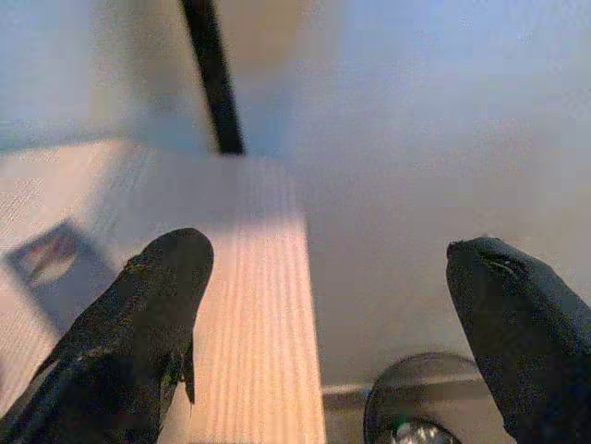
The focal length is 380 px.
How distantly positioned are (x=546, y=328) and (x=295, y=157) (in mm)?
298

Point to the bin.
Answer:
[411,407]

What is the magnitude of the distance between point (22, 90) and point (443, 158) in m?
0.36

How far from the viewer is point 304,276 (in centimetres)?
20.6

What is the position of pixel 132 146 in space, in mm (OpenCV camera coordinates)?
(-134, -62, 299)

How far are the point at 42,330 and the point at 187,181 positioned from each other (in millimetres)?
126

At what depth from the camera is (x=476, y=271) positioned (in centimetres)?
8.7

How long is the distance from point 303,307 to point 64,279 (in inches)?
5.19

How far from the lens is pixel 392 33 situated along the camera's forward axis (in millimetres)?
282

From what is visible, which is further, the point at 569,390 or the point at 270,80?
the point at 270,80

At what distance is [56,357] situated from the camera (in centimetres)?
5.8

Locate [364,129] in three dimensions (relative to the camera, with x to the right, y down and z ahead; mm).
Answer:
(56, -85, 338)

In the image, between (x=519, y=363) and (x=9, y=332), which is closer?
(x=519, y=363)

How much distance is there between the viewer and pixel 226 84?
0.29m

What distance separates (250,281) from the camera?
0.21 metres

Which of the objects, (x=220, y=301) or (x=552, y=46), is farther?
(x=552, y=46)

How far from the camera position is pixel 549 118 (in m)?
0.35

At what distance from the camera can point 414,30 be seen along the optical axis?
11.13 inches
